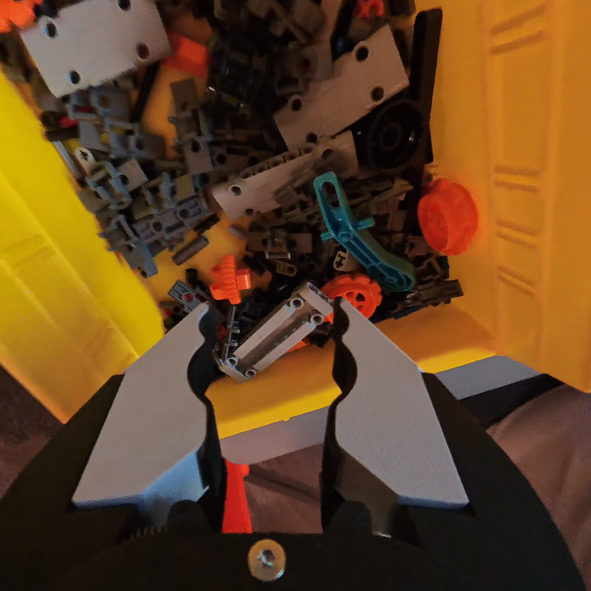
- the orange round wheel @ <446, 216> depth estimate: 7 in
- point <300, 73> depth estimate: 6 in
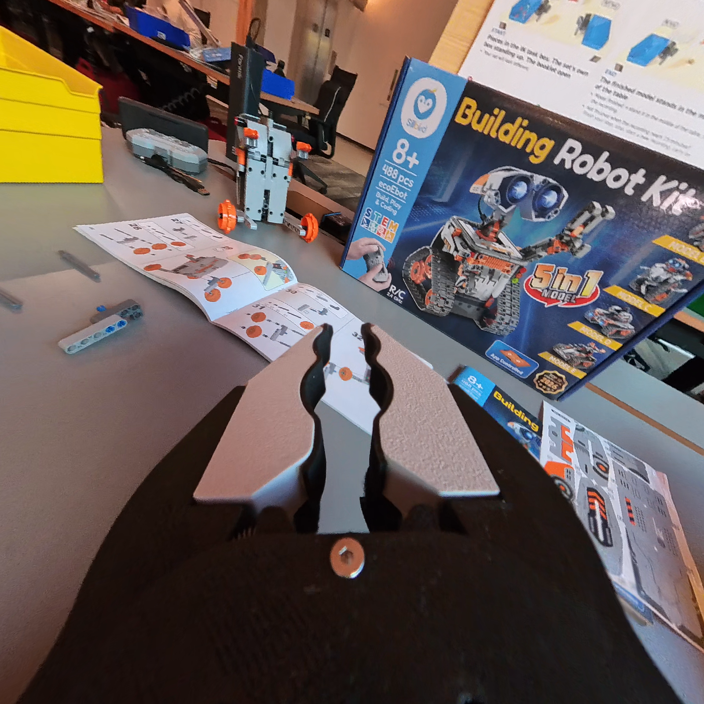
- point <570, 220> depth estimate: 10 in
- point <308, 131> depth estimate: 111 in
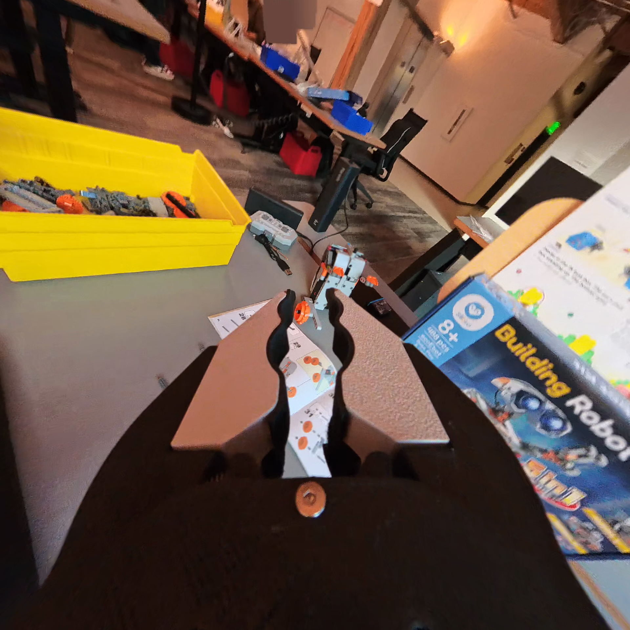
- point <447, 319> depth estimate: 14 in
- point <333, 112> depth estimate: 81 in
